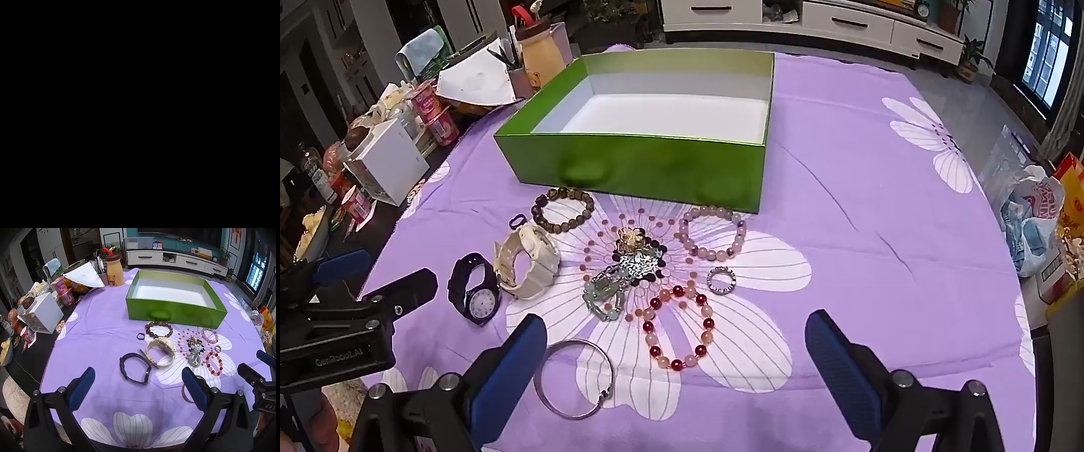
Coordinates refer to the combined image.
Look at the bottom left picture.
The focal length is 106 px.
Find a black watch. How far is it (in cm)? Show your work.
Location: (124, 364)
Edge pixels: (119, 363), (150, 371)
Size in pixels = √((150 − 119)² + (371 − 363)²) = 32 px
Actual size ≈ 6.5 cm
Depth = focal length × actual size / size in pixels = 106 × 6.5 / 32 = 21.5 cm
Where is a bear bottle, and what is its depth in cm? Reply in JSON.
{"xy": [114, 272], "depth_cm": 36.8}
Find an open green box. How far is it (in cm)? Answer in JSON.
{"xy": [172, 314], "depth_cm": 25.4}
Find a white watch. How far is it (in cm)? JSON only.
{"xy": [165, 346], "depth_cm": 20.9}
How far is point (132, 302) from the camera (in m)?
0.244
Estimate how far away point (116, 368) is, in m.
0.218
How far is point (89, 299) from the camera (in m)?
0.371
